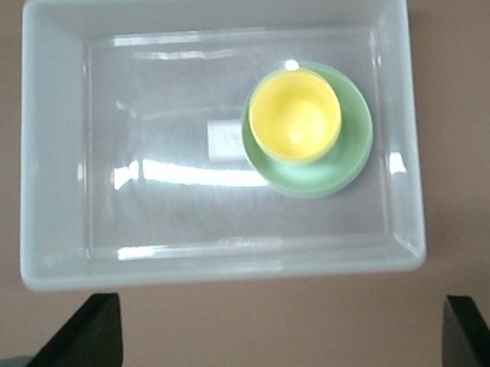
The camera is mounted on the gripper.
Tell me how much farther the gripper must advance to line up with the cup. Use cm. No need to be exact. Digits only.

28

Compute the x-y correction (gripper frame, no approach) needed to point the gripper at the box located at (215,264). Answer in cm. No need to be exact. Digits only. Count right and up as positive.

(-8, -9)

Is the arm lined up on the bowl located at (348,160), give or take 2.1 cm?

no

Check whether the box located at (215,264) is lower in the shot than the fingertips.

no

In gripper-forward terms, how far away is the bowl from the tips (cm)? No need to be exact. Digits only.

32

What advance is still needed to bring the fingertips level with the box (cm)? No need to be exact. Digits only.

30

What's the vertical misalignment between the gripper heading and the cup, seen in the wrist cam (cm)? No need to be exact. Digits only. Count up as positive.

4

